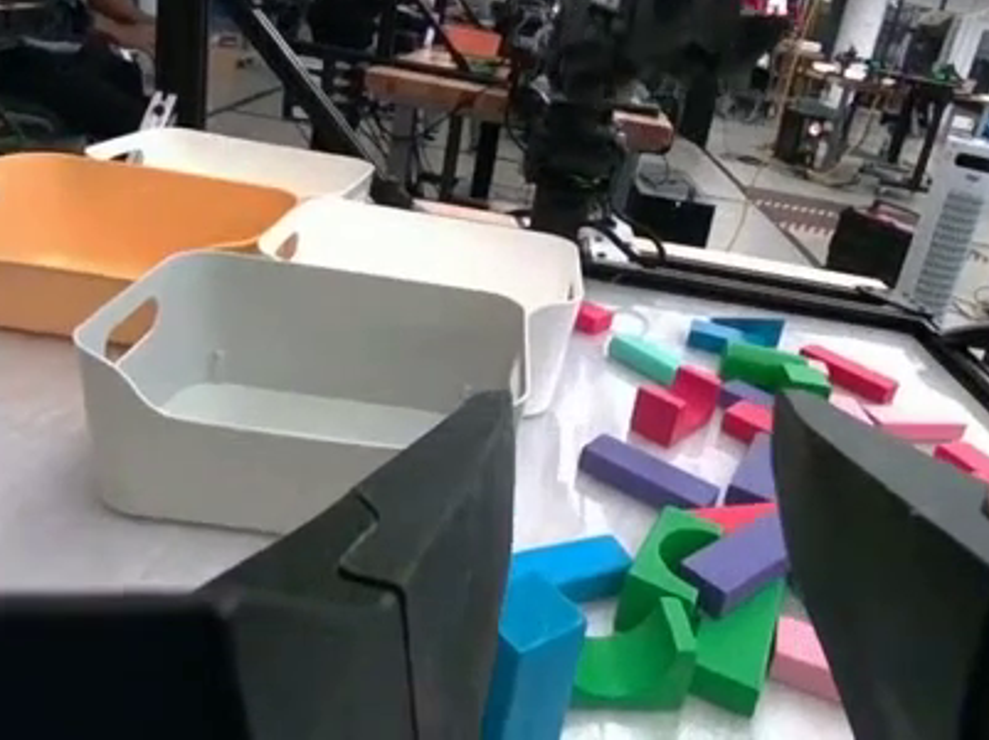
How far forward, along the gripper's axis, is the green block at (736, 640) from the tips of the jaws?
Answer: 160 mm
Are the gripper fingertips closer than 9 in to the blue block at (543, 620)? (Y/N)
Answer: Y
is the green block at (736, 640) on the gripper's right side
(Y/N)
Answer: Y
